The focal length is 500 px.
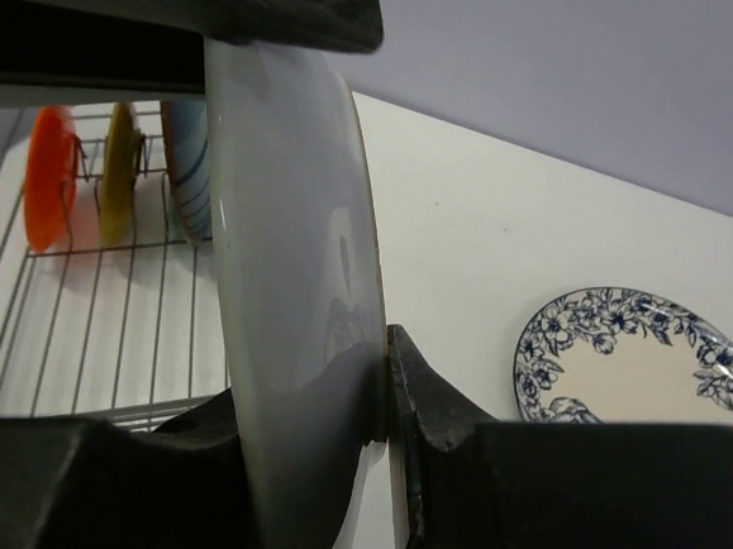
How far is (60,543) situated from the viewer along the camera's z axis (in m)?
0.030

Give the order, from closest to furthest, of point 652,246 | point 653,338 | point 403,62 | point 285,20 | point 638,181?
point 285,20 < point 653,338 < point 652,246 < point 638,181 < point 403,62

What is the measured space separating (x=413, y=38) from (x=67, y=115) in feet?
1.285

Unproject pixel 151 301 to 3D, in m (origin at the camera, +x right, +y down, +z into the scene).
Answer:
(-0.206, 0.026, 0.476)

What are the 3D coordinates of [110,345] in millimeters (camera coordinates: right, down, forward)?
(-230, 64, 446)

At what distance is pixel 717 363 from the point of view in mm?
437

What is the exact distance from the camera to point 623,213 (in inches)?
22.16

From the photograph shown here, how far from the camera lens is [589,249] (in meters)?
0.528

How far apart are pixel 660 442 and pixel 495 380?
1.379ft

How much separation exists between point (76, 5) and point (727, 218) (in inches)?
26.71

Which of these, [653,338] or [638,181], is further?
[638,181]

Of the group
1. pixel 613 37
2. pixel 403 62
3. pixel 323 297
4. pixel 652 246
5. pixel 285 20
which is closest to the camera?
pixel 285 20

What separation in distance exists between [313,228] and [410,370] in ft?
0.118

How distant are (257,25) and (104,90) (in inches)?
1.33

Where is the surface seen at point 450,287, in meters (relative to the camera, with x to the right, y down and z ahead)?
(0.083, 0.013, 0.494)

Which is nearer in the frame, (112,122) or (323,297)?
(323,297)

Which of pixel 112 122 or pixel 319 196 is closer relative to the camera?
pixel 319 196

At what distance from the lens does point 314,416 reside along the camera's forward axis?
84 millimetres

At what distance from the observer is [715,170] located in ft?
1.774

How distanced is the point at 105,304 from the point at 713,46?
62.7cm

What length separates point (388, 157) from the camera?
0.607 metres

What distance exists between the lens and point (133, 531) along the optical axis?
0.098 feet

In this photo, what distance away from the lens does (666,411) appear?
1.362 feet
